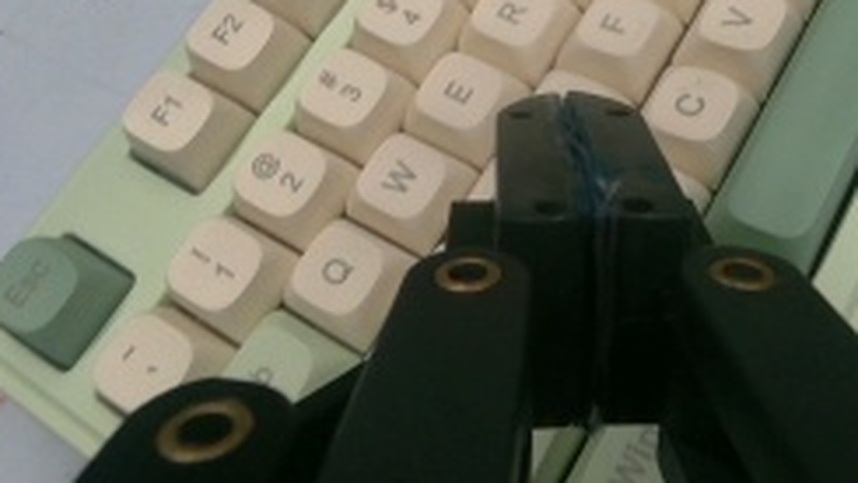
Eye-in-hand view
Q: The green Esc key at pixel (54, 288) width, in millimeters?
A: roughly 19 millimeters
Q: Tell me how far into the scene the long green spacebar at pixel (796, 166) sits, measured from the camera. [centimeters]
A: roughly 11.9 centimeters
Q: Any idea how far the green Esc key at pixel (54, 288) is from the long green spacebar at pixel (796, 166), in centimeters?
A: roughly 12.4 centimeters
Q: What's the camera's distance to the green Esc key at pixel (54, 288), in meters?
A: roughly 0.128 meters
